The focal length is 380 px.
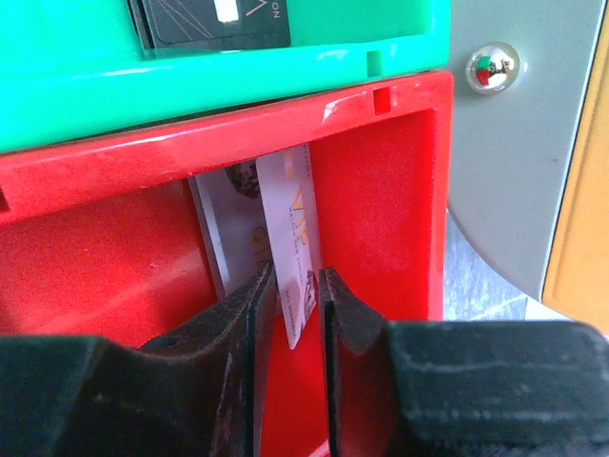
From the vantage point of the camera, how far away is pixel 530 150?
0.568 feet

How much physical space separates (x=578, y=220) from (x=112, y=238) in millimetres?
193

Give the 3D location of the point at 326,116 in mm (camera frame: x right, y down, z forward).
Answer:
(4, -26, 91)

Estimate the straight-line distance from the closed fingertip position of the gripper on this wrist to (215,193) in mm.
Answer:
47

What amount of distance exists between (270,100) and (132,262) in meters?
0.10

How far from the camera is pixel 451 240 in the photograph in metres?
0.30

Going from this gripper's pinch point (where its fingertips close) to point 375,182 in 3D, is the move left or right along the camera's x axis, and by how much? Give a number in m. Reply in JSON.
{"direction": "right", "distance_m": 0.028}

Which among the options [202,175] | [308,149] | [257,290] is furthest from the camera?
[308,149]

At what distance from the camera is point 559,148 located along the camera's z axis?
16.3 centimetres

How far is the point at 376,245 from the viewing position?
15.9 cm

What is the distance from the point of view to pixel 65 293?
133mm

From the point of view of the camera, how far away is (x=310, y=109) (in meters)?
0.09

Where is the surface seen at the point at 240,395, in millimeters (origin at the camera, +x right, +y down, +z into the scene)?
(-17, 40, 87)

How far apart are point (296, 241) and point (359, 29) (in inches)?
3.31

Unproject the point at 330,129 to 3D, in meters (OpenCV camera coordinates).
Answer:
(0.005, -0.024, 0.092)

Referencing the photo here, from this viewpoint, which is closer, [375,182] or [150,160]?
[150,160]

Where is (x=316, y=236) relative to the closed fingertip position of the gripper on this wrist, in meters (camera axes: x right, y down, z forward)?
(0.005, -0.012, 0.033)

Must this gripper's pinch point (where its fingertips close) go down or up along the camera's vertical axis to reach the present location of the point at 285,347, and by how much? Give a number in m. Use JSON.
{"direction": "down", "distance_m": 0.040}

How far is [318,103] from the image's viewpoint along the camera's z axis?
0.290 ft

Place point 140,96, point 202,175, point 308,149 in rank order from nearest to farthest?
1. point 140,96
2. point 202,175
3. point 308,149

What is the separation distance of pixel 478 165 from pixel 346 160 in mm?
84

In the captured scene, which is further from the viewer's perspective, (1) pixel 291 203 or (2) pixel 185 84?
(1) pixel 291 203

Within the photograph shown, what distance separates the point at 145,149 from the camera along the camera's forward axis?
0.220 feet

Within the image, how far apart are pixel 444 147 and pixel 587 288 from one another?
105mm

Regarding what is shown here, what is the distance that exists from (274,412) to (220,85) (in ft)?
0.41

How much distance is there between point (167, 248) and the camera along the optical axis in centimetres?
15.2

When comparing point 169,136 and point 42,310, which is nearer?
point 169,136
